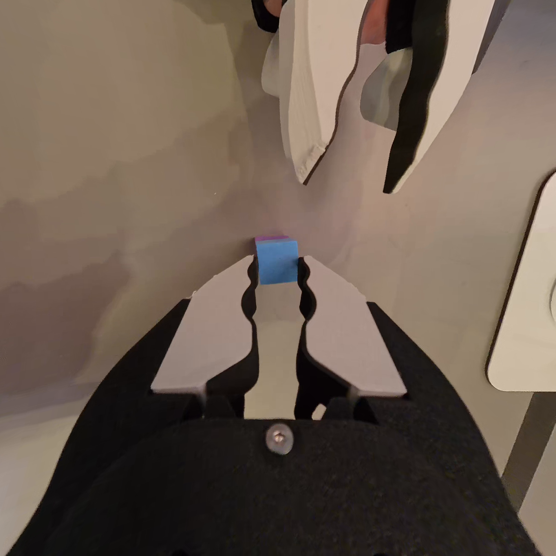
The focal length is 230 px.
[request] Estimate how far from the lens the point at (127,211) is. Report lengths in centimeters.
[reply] 17.5 cm
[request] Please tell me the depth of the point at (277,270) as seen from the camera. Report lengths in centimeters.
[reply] 14.2 cm
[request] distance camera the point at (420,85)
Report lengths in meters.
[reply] 0.106 m
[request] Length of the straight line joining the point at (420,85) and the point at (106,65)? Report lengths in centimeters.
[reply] 19.3 cm
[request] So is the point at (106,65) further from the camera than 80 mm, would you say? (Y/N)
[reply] Y
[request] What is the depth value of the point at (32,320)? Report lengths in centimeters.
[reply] 18.1 cm
